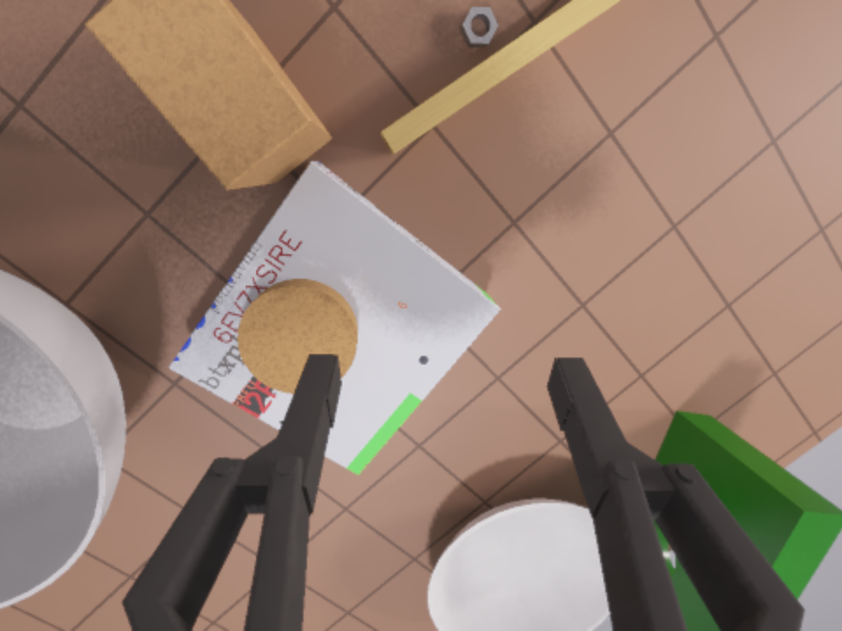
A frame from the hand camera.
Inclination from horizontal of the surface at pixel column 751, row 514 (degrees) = 90
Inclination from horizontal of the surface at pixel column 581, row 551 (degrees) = 35
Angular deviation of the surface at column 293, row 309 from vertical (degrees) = 90
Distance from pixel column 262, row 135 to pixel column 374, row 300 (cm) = 8
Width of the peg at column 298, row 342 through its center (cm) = 5
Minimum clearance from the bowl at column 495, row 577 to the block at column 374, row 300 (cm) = 7
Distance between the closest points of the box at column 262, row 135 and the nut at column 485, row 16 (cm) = 7
